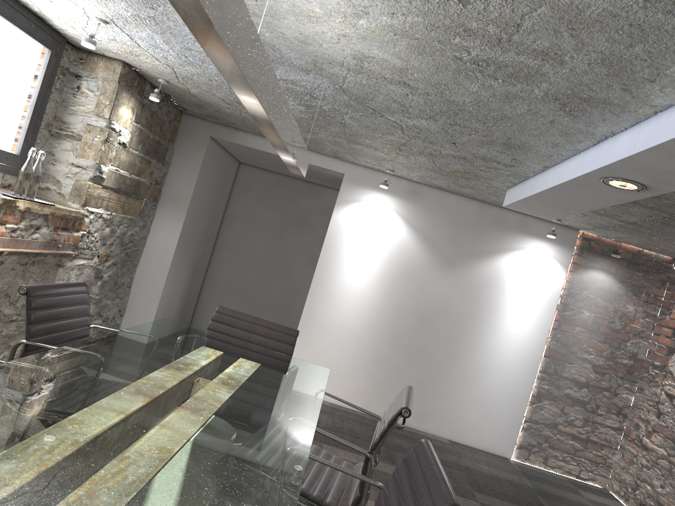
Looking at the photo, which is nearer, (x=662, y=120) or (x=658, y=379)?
(x=662, y=120)

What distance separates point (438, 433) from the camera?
527cm

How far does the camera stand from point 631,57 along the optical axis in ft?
6.08

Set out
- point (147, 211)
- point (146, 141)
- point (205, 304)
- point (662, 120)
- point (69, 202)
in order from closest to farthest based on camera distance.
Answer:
point (662, 120), point (69, 202), point (146, 141), point (147, 211), point (205, 304)

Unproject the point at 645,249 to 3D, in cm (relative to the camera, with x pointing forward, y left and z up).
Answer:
(394, -207, 2)

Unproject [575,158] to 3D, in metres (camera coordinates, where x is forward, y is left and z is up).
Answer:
(3.04, -1.24, 0.49)

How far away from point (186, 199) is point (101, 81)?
1.53 metres

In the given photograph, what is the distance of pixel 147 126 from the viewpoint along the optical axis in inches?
184

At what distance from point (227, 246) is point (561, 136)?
459 cm

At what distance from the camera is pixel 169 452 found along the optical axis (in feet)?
4.57

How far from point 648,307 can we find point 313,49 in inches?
103

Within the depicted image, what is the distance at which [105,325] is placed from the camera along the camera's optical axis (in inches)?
196

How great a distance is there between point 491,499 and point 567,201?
2074mm

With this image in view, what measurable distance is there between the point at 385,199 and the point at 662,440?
2.96 meters

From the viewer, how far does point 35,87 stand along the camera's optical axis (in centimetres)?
377

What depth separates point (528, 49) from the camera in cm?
201

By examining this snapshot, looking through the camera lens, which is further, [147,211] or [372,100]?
[147,211]

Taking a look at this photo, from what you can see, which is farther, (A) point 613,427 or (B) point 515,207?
(B) point 515,207

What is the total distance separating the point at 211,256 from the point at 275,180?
1.14 meters

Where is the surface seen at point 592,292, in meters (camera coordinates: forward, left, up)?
(4.58, -2.00, -0.31)

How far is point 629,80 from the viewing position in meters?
2.01

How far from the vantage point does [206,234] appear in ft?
20.6

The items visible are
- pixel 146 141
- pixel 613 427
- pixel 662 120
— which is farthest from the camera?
pixel 146 141
